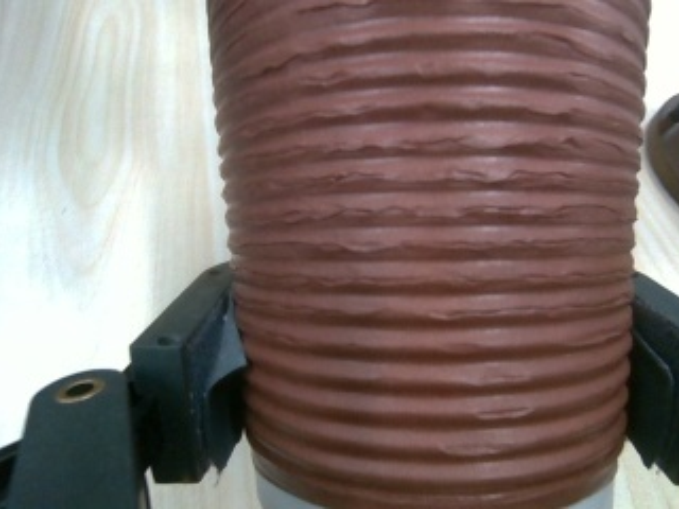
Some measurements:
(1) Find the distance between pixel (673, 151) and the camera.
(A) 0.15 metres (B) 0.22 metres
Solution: (B)
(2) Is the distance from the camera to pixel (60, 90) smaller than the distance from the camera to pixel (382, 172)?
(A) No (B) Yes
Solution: (A)
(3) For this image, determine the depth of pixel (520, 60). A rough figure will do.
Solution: 0.05 metres.
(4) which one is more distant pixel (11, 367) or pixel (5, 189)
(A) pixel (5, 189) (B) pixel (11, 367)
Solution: (A)
